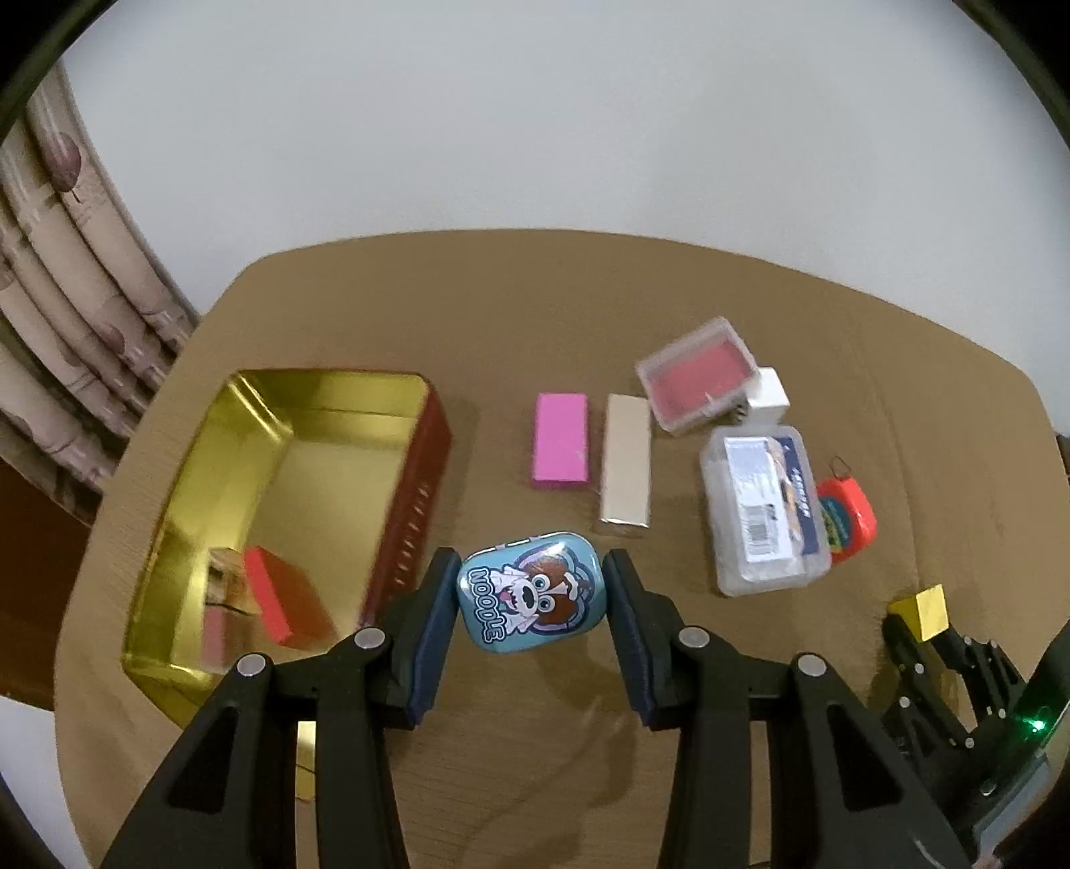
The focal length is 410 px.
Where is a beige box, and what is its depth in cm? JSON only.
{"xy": [627, 465], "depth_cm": 22.8}
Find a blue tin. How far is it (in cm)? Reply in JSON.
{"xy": [533, 600], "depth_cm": 10.1}
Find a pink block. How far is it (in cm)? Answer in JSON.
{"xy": [560, 438], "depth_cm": 24.4}
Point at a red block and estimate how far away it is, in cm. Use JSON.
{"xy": [285, 602], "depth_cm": 18.8}
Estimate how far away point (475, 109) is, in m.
0.274
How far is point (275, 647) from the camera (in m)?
0.199
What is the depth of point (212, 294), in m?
0.540
